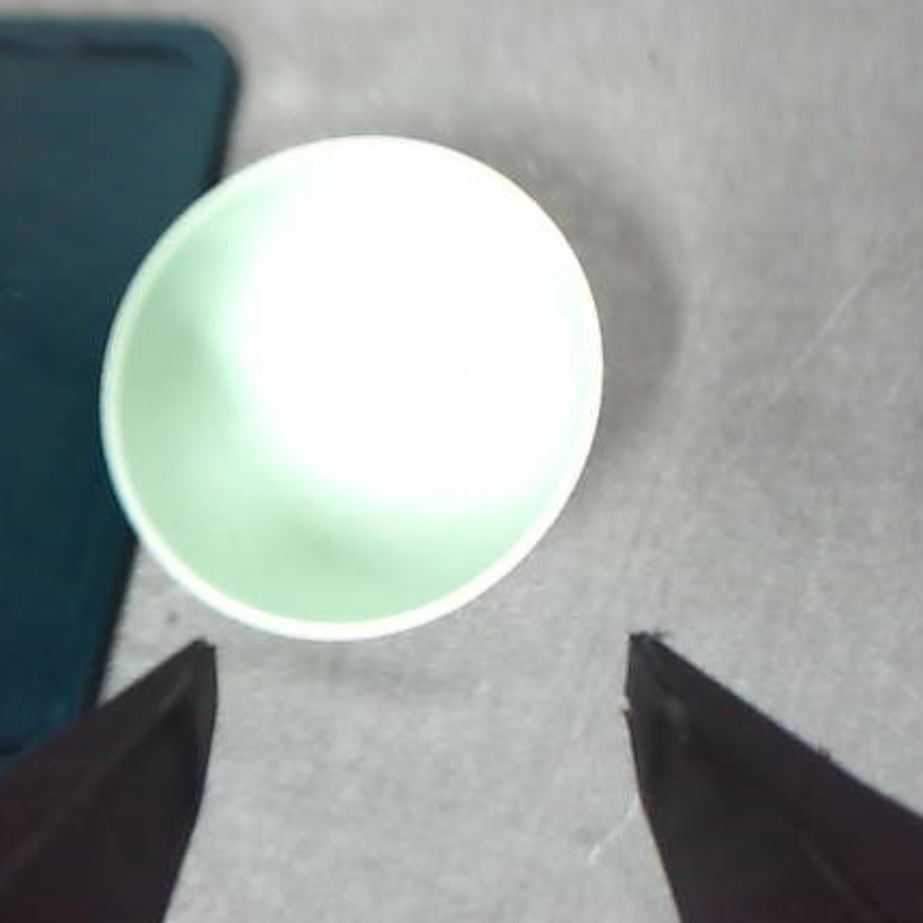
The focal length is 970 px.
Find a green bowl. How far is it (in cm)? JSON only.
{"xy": [353, 363], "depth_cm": 31.6}
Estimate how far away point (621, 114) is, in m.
0.31
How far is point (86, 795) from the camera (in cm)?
8.6
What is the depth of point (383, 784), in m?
0.29
